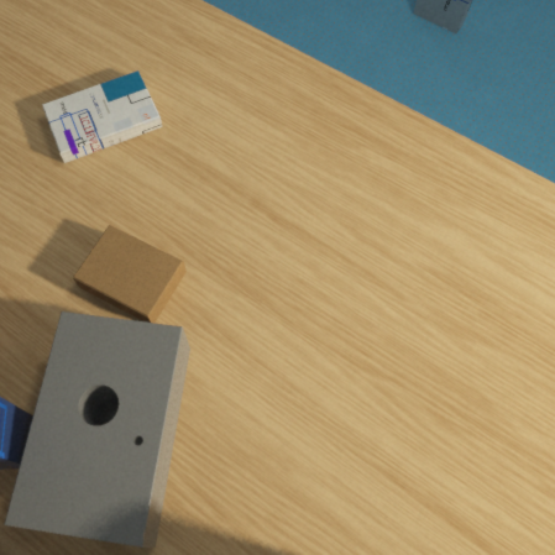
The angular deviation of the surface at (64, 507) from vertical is 90°.
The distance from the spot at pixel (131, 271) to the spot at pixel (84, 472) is 11.3 cm.
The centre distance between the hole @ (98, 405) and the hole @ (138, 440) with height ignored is 2.6 cm.
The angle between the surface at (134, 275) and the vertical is 90°.
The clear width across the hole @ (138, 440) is 0.4 cm.
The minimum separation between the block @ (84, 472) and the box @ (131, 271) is 1.0 cm.
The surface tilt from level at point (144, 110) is 0°.
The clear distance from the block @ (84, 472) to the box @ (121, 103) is 11.6 cm.
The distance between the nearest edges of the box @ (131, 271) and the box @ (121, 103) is 6.3 cm.
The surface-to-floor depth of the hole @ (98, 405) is 3.3 cm.
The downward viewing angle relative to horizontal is 67°.
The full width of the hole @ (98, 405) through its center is 1.9 cm.
